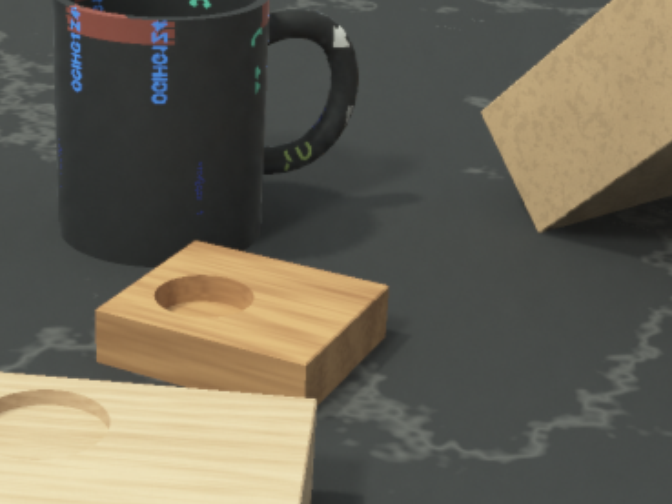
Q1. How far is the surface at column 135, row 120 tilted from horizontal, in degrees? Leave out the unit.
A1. 90

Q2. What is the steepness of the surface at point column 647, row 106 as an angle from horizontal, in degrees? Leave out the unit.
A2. 90

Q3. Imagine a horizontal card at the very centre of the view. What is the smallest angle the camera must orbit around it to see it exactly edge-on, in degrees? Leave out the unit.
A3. 23

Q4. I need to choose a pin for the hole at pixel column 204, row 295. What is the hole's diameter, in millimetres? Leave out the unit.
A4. 29

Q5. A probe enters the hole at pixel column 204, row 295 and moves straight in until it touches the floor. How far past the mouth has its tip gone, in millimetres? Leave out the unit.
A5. 9

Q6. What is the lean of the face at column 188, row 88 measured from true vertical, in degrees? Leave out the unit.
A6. 0

